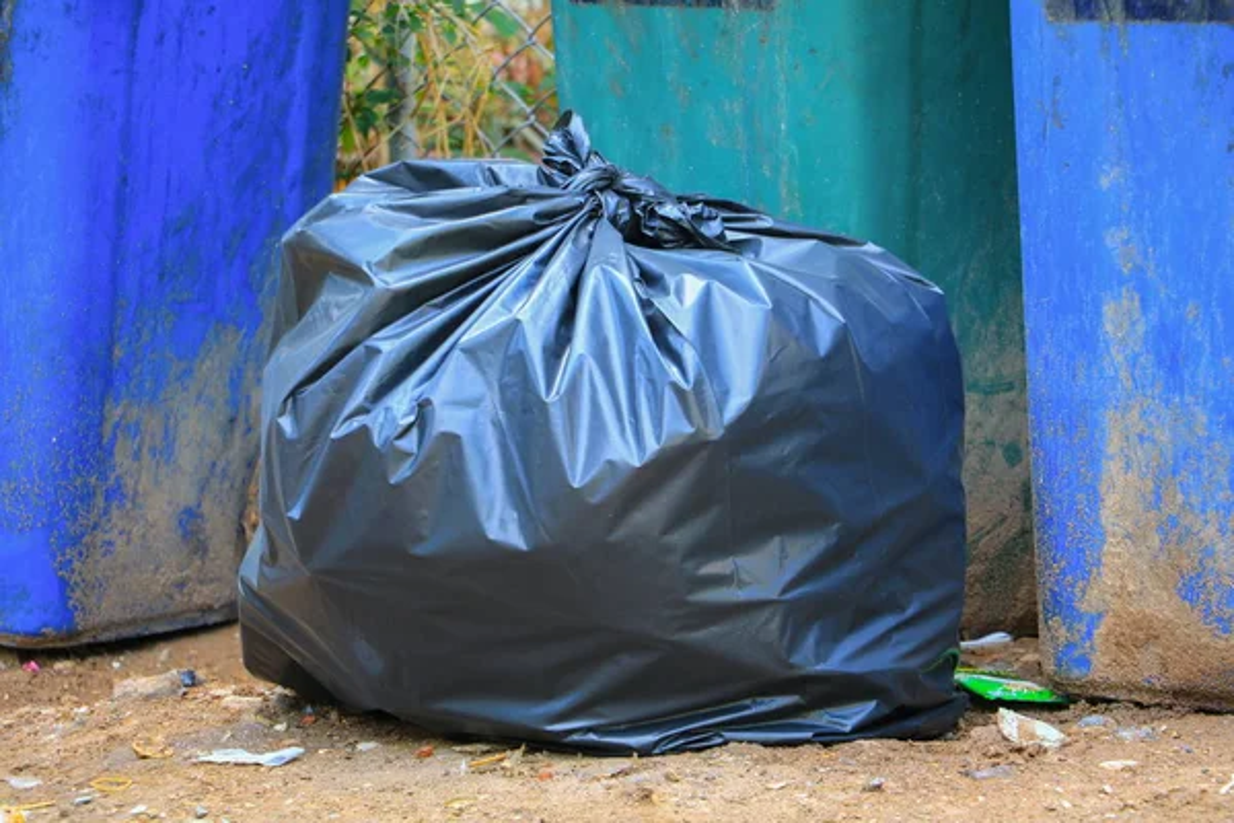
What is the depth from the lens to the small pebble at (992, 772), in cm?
391.3
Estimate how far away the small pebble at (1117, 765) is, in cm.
396.9
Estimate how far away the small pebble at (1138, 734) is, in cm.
423.0
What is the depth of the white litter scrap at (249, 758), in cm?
425.4
